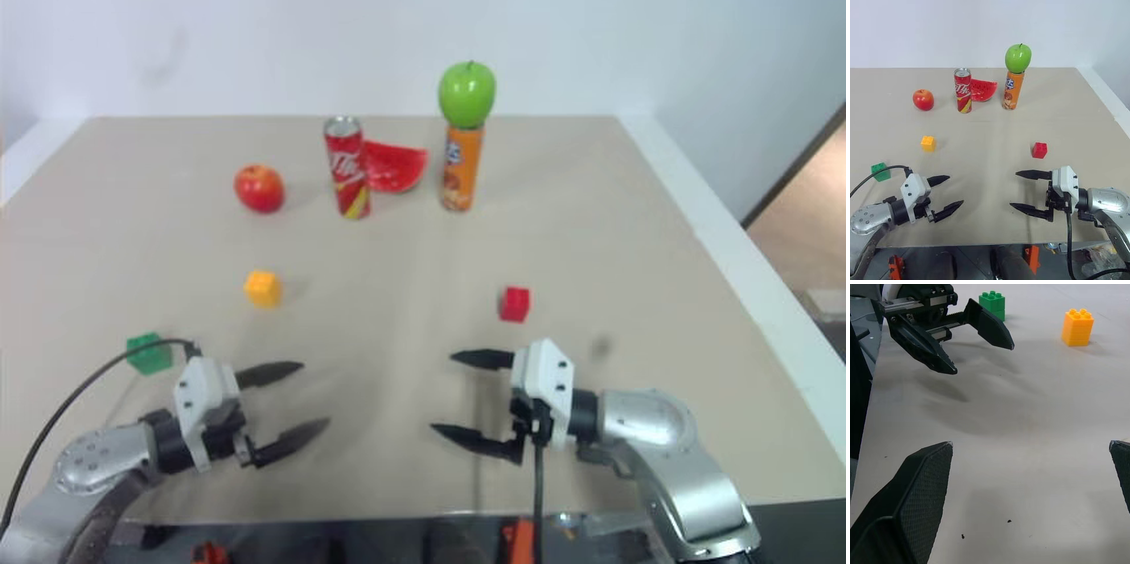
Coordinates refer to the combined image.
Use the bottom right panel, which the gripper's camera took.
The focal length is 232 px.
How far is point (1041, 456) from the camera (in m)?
0.177
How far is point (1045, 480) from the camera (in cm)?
16.1
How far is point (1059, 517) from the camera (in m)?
0.141
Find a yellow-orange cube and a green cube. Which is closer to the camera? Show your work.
Yellow-orange cube: pixel (1078, 327), depth ≈ 31.4 cm
Green cube: pixel (992, 305), depth ≈ 36.0 cm
Compare the depths: 31.4 < 36.0
Answer: yellow-orange cube
